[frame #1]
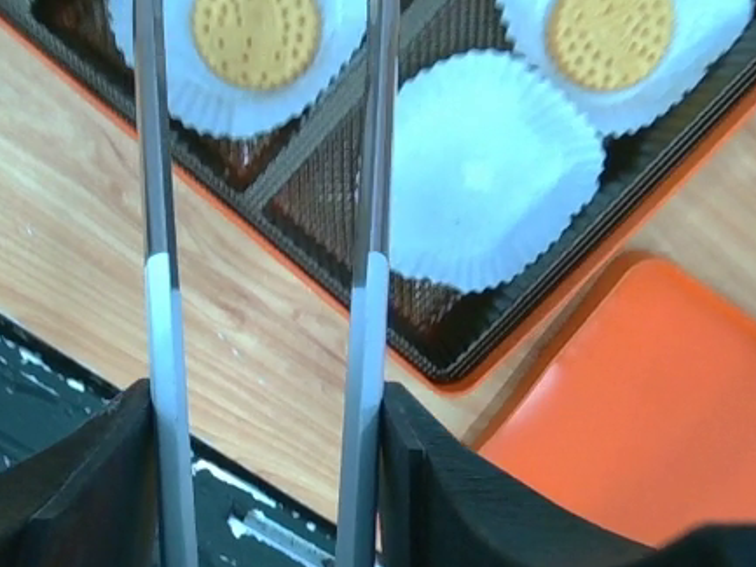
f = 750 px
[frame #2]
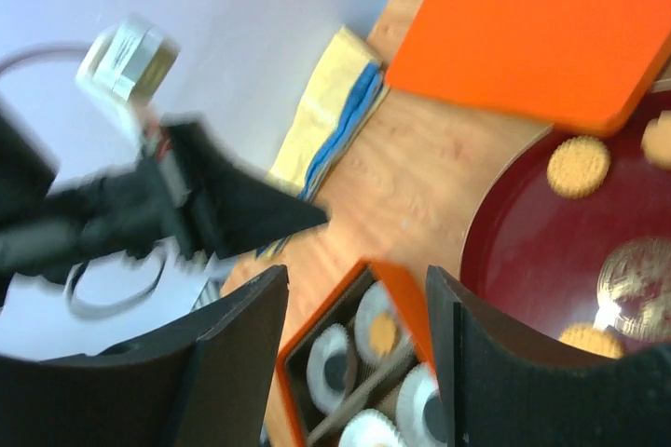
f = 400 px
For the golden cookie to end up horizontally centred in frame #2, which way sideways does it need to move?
Left
